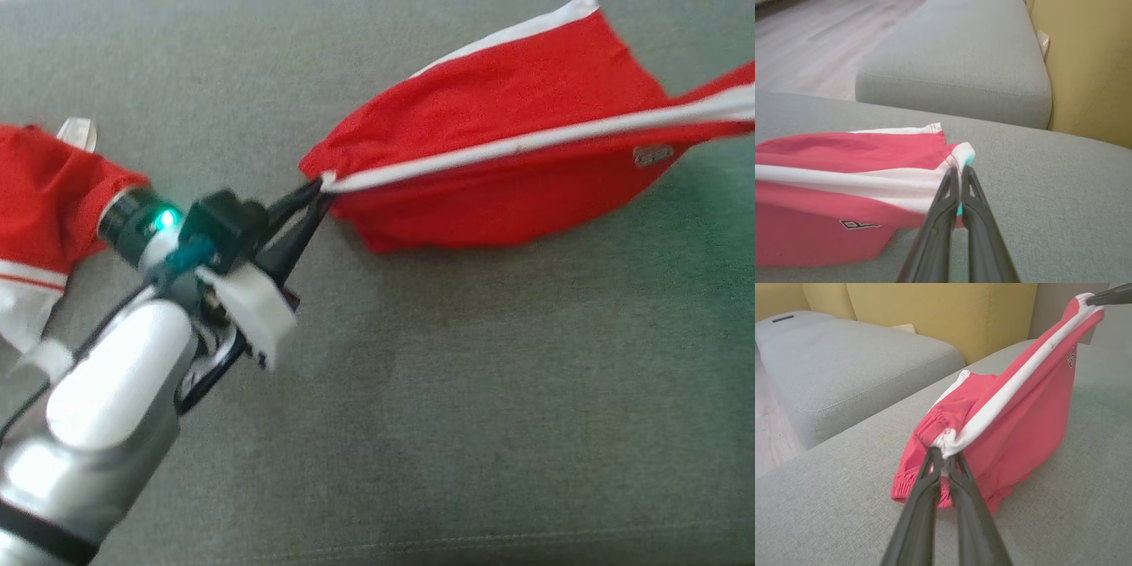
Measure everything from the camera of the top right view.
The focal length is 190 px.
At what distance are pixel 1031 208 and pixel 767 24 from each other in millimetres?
2588

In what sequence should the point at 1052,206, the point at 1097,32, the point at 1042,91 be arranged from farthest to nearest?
the point at 1042,91 → the point at 1097,32 → the point at 1052,206

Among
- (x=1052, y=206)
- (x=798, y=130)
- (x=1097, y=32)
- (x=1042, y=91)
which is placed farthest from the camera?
(x=1042, y=91)

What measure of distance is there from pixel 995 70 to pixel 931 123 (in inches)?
11.02

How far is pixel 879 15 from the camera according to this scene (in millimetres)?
2002

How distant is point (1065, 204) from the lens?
0.23m

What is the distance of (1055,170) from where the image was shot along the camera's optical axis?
10.53 inches

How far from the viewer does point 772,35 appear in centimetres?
163.8

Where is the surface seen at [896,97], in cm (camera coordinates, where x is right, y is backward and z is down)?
(-12.4, -54.0, -11.7)

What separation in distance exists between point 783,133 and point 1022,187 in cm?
36.7

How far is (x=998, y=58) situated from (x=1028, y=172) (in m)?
0.41

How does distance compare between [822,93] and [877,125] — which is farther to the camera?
[822,93]

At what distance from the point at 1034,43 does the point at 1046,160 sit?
1.839 ft

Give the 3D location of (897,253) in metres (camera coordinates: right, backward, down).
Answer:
(-0.046, -0.187, 0.112)

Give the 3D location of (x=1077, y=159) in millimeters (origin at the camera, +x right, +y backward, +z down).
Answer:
(211, -289, 27)

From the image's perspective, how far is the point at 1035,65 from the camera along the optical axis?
1.843 feet

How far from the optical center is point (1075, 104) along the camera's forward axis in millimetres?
438

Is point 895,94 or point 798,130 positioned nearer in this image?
point 798,130

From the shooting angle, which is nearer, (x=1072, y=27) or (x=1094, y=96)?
(x=1094, y=96)

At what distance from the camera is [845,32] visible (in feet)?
5.44

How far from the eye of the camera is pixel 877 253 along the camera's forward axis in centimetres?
18.6

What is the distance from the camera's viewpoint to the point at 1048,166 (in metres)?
0.27

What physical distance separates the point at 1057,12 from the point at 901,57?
57.6 cm
